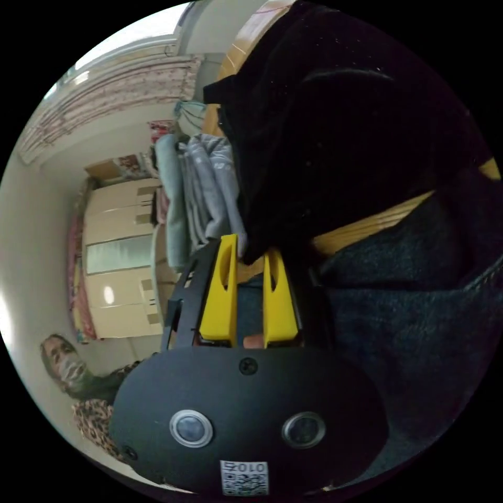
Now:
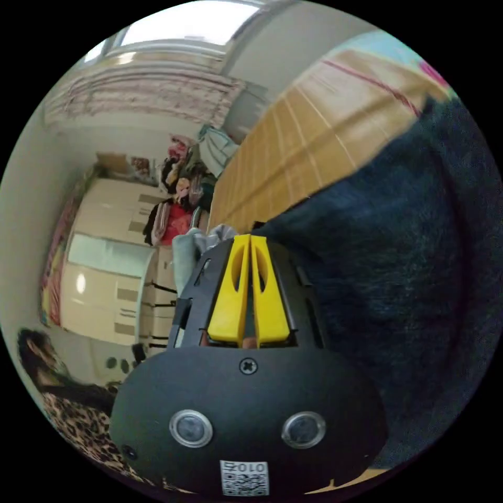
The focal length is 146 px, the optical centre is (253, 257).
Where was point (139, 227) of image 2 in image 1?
[145, 218]
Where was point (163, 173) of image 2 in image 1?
[152, 159]
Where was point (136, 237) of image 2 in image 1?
[145, 228]
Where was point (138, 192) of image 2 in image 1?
[135, 187]
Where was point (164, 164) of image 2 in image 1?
[151, 151]
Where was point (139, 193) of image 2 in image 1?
[136, 188]
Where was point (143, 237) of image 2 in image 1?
[151, 226]
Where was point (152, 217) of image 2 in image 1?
[154, 205]
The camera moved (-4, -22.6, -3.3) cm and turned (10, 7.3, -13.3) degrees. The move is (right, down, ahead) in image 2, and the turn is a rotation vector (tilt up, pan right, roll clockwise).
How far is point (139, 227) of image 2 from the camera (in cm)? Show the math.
Same point in image 1: (145, 218)
Lens distortion: too large to triangulate
Depth by eye: about 173.0 cm
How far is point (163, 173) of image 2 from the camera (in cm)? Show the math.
Same point in image 1: (152, 159)
Lens distortion: too large to triangulate
Depth by eye: about 141.7 cm
